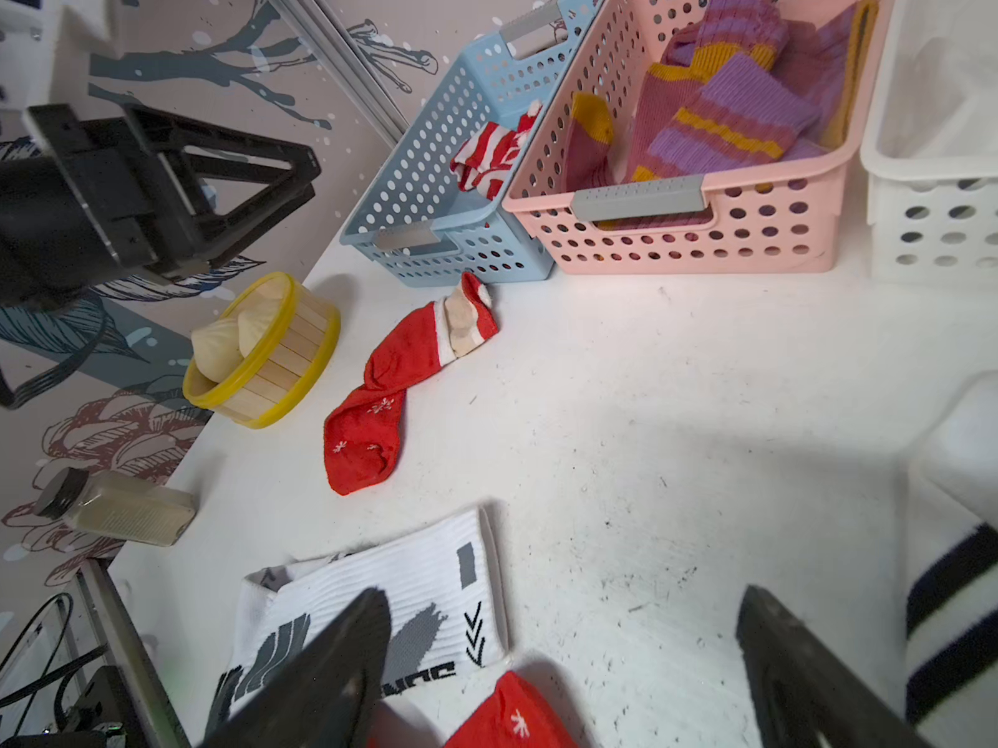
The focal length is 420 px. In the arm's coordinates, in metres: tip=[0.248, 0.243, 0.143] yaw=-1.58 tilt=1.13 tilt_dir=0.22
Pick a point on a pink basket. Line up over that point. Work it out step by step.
Pink basket: at (768, 229)
Where the gripper would land: (689, 651)
Offset right in the image ~ 0.084 m
Offset up in the image ~ 0.185 m
Image right, in the arm's axes = (cos(yaw), sin(yaw)) = (cos(-1.58), sin(-1.58)) = (-0.009, -1.000)
Image up, in the arm's axes = (-sin(yaw), cos(yaw)) = (1.000, -0.009)
Move = offset right * image right + offset up * image up = 0.084 * (-0.009, -1.000) + 0.185 * (1.000, -0.009) = (0.184, -0.086) m
Target = tip + move = (0.248, 0.243) + (0.184, -0.086) = (0.432, 0.157) m
Length of the move = sqrt(0.184**2 + (-0.086)**2) = 0.203 m
Lined up already (within 0.02 m)? 0.203 >= 0.02, so no
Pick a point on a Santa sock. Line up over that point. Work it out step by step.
Santa sock: at (443, 331)
Where the gripper would land: (689, 651)
Offset right in the image ~ -0.176 m
Offset up in the image ~ 0.231 m
Image right, in the arm's axes = (cos(yaw), sin(yaw)) = (cos(-1.58), sin(-1.58)) = (-0.009, -1.000)
Image up, in the arm's axes = (-sin(yaw), cos(yaw)) = (1.000, -0.009)
Move = offset right * image right + offset up * image up = -0.176 * (-0.009, -1.000) + 0.231 * (1.000, -0.009) = (0.233, 0.174) m
Target = tip + move = (0.248, 0.243) + (0.233, 0.174) = (0.481, 0.417) m
Length of the move = sqrt(0.233**2 + 0.174**2) = 0.291 m
Lined up already (within 0.02 m)? 0.291 >= 0.02, so no
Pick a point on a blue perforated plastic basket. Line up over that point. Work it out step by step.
Blue perforated plastic basket: at (427, 229)
Where the gripper would land: (689, 651)
Offset right in the image ~ -0.137 m
Offset up in the image ~ 0.255 m
Image right, in the arm's axes = (cos(yaw), sin(yaw)) = (cos(-1.58), sin(-1.58)) = (-0.009, -1.000)
Image up, in the arm's axes = (-sin(yaw), cos(yaw)) = (1.000, -0.009)
Move = offset right * image right + offset up * image up = -0.137 * (-0.009, -1.000) + 0.255 * (1.000, -0.009) = (0.256, 0.135) m
Target = tip + move = (0.248, 0.243) + (0.256, 0.135) = (0.504, 0.378) m
Length of the move = sqrt(0.256**2 + 0.135**2) = 0.289 m
Lined up already (within 0.02 m)? 0.289 >= 0.02, so no
